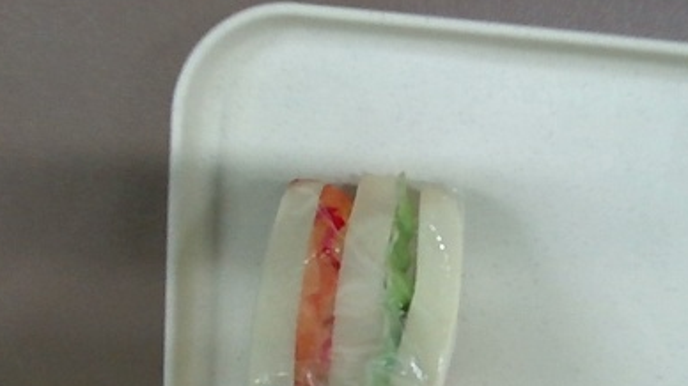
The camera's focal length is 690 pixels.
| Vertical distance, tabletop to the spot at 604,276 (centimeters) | 0.0 |
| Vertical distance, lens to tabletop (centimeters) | 22.0 |
